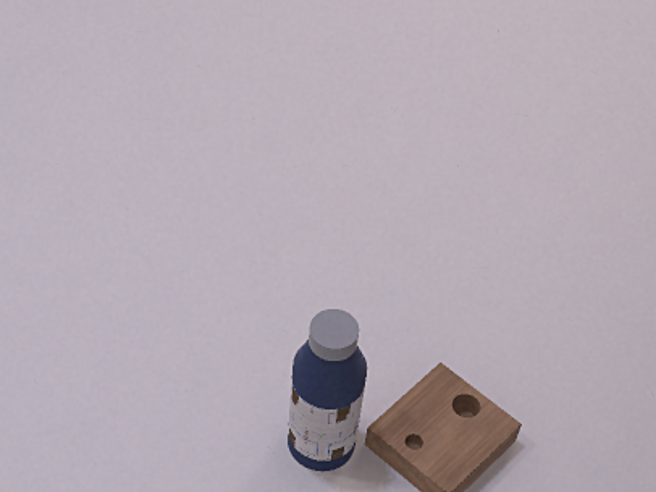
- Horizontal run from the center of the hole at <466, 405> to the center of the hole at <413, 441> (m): 0.048 m
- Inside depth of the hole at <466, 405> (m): 0.019 m
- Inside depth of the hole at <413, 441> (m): 0.010 m
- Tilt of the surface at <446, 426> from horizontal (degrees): 0 degrees
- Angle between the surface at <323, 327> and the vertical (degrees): 90 degrees
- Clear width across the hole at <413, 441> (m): 0.012 m
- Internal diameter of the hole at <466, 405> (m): 0.020 m
